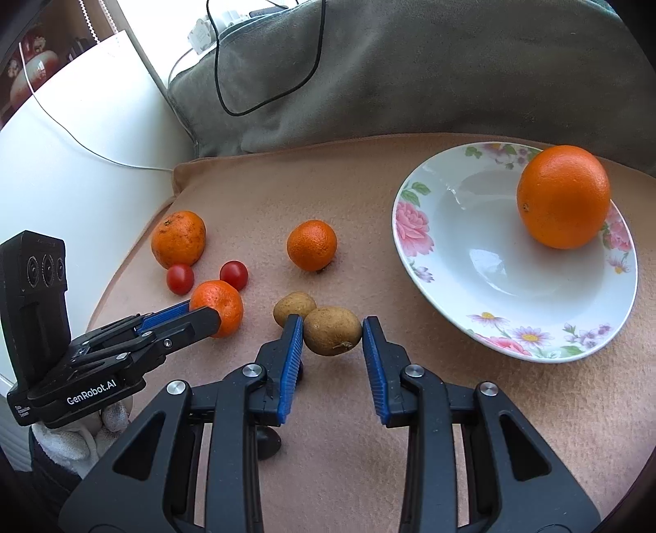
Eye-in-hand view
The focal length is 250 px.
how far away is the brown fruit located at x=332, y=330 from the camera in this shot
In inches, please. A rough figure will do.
Somewhere near 5 inches.

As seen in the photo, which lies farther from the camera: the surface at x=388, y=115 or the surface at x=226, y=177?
The farther one is the surface at x=226, y=177.

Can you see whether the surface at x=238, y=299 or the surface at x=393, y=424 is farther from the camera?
The farther one is the surface at x=238, y=299.

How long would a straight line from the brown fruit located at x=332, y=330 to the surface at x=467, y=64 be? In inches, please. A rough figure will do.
Best guess: 9 inches.

